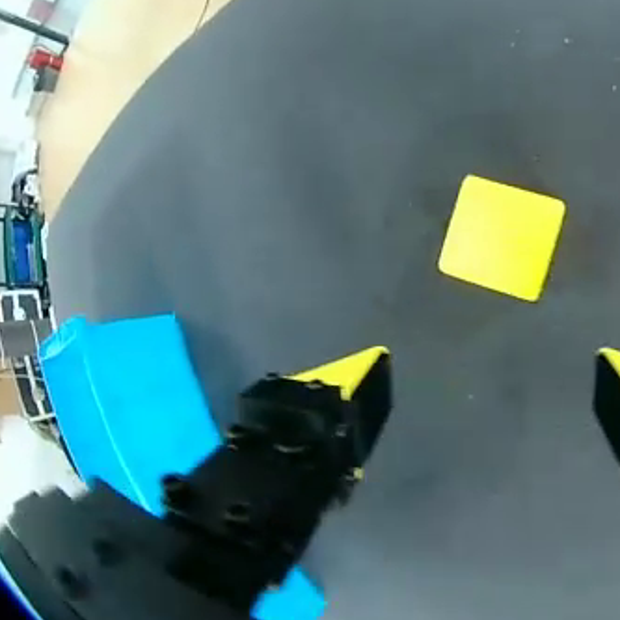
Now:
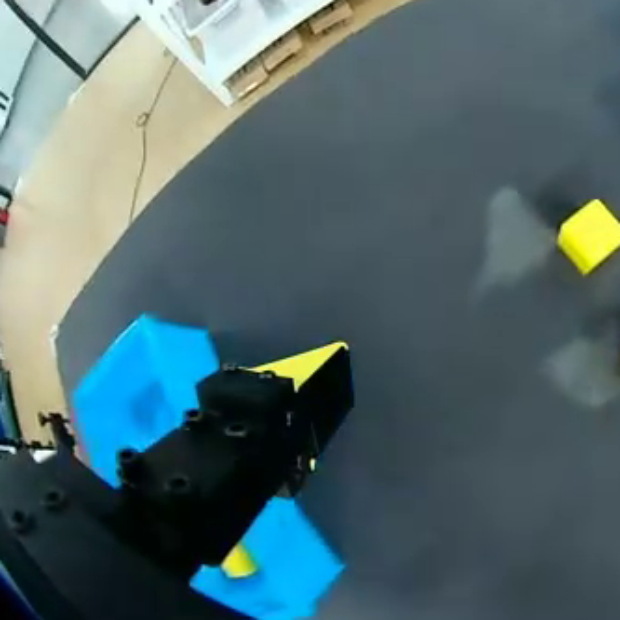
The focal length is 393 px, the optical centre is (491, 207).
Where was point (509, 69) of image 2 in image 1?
out of view
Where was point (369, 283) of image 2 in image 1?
[420, 335]
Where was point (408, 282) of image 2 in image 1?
[491, 354]
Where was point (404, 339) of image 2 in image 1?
[462, 437]
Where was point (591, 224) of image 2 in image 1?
out of view
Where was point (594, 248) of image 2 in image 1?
out of view
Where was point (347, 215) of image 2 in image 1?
[400, 194]
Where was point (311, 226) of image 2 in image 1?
[334, 196]
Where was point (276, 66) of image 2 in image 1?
out of view
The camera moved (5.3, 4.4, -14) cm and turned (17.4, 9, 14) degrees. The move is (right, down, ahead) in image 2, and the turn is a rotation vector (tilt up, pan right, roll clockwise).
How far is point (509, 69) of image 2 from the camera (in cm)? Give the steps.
Match in image 1: out of view, so can't triangulate
Depth: about 31.2 cm
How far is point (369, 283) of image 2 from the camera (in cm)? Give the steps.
Match in image 1: (420, 335)
Lens distortion: too large to triangulate
Depth: about 25.7 cm
